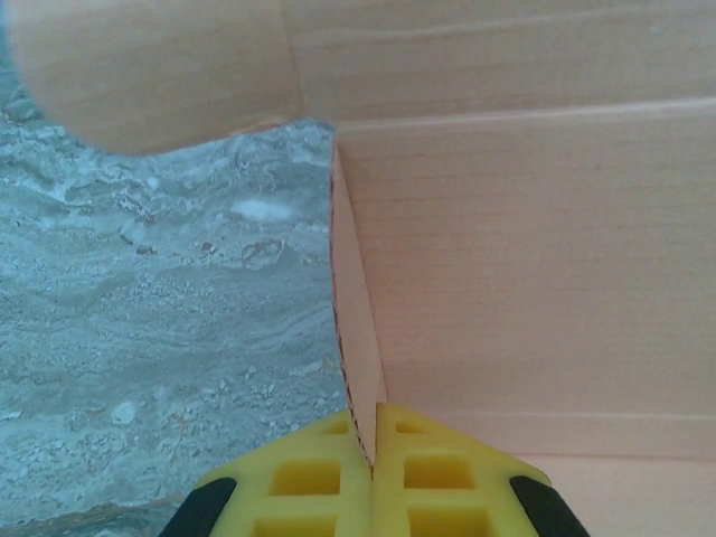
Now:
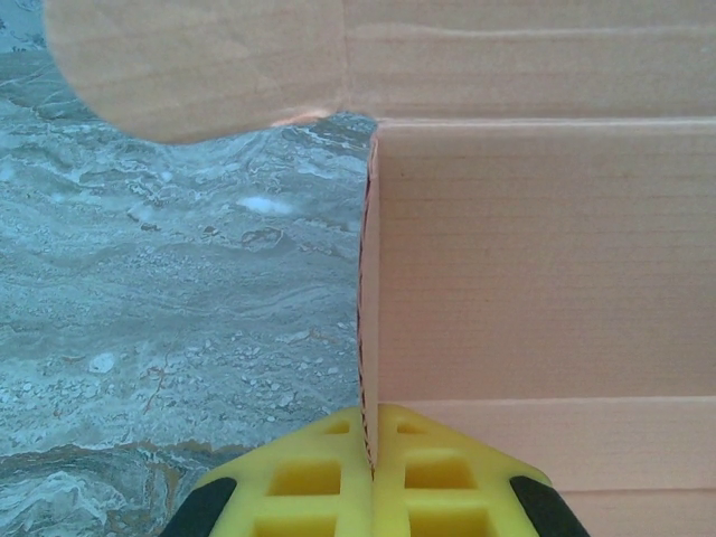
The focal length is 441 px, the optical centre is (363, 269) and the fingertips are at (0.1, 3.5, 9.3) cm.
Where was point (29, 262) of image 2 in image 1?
[34, 304]
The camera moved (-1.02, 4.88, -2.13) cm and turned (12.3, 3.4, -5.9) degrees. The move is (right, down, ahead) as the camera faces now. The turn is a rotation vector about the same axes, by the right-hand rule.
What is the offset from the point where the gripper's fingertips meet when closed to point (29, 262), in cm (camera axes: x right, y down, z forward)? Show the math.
Same point in image 1: (34, 304)
Lens distortion: small
Without the rotation = (34, 304) rotated by (-12.3, -3.4, 5.9) degrees = (-28, 367)
Disparity in y = 367 - 262 = 105 px
Pixels from centre = 367 - 269 = 98 px
Depth = (focal length · move down - pixels from centre · move ahead) / disparity = (441 · 4.88 - 98 · (-2.13)) / 105 = (2152.08 - (-208.74)) / 105 = 2360.82 / 105 = 22.5 cm
Right of the camera ≈ -17.3 cm
Down from the camera ≈ -0.4 cm
From the fingertips = (right, down, depth) - fingertips = (-17.3, -0.4, 22.5) - (0.1, 3.5, 9.3) = (-17.4, -3.9, 13.2) cm
Between the fingers? no
